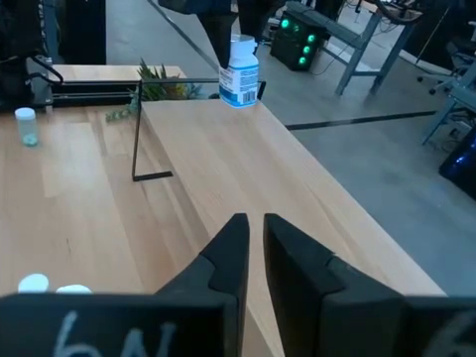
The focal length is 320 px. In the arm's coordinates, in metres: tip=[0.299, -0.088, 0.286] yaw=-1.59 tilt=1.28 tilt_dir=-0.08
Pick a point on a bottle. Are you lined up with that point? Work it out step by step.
Bottle: at (237, 75)
Spot straight below the gripper: below the image
Error right in the image ≈ 0.020 m
Error up in the image ≈ 0.318 m
Image right, in the arm's axes = (cos(yaw), sin(yaw)) = (cos(-1.59), sin(-1.59)) = (-0.019, -1.000)
Image up, in the arm's axes = (-sin(yaw), cos(yaw)) = (1.000, -0.019)
Move = error right × image right + error up × image up = 0.020 × (-0.019, -1.000) + 0.318 × (1.000, -0.019) = (0.318, -0.026) m
Goal = tip + move = (0.299, -0.088) + (0.318, -0.026) = (0.617, -0.114) m
Length of the move = √(0.318² + (-0.026)²) = 0.319 m
Lined up (within 0.02 m)? 0.319 ≥ 0.02, so no
